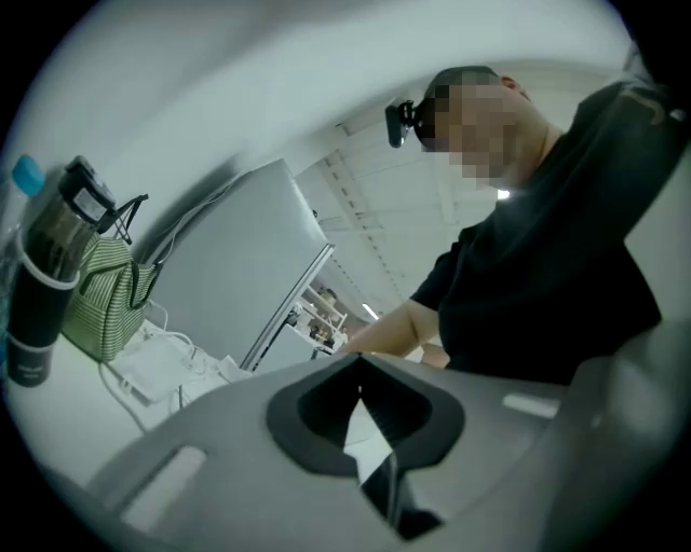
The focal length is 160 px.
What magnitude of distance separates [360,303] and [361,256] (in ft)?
6.88

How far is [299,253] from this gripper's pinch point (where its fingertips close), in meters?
0.67

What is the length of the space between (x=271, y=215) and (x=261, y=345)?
0.55 m

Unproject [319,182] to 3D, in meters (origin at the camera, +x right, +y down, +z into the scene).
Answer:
(-0.475, -1.363, 2.219)

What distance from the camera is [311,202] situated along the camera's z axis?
8.795ft

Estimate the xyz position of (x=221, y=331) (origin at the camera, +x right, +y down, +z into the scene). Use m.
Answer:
(-0.474, 0.211, 0.492)

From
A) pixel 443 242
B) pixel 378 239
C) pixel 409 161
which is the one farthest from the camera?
pixel 378 239

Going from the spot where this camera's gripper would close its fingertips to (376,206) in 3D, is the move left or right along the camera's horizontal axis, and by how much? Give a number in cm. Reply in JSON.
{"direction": "right", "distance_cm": 33.4}

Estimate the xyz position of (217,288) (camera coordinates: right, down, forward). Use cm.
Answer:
(-44.8, 4.8, 46.0)

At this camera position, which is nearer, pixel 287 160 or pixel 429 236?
pixel 287 160

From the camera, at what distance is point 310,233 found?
2.448 ft

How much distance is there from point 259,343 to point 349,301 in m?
4.28

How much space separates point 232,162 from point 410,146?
1506mm

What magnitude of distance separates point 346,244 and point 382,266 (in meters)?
0.84

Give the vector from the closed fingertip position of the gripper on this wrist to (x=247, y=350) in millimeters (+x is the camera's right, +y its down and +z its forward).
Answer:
(-448, 274, 483)

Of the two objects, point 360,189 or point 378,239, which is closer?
point 360,189

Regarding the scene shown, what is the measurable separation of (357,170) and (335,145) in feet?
1.58

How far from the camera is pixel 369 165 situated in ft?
5.42

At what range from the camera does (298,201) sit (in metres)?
0.65

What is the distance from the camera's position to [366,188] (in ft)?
6.37

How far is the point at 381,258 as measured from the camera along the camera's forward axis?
9.909ft

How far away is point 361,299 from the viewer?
4904 mm

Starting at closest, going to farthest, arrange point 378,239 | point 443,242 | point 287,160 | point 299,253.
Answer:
point 299,253 → point 287,160 → point 443,242 → point 378,239

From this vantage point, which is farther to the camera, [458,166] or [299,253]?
[458,166]

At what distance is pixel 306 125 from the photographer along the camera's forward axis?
0.74 meters

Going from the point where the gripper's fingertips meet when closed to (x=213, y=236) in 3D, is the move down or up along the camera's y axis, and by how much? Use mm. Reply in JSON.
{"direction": "up", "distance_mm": 171}

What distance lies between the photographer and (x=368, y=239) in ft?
8.99
